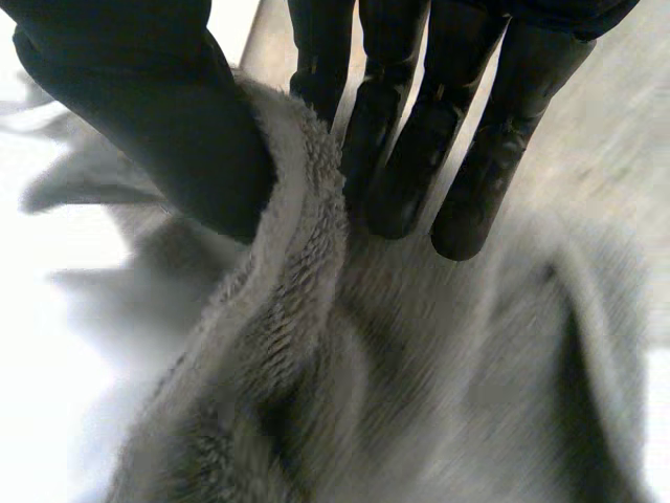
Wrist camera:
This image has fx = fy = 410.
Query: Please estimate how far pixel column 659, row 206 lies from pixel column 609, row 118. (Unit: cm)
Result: 12.5 cm
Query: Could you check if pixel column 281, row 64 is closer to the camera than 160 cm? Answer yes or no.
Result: yes
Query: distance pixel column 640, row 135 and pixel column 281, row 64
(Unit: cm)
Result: 60.7 cm
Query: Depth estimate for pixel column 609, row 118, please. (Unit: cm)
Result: 51.9 cm
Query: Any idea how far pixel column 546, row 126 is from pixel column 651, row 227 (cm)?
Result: 18.2 cm
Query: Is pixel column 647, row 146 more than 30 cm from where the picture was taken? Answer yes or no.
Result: yes
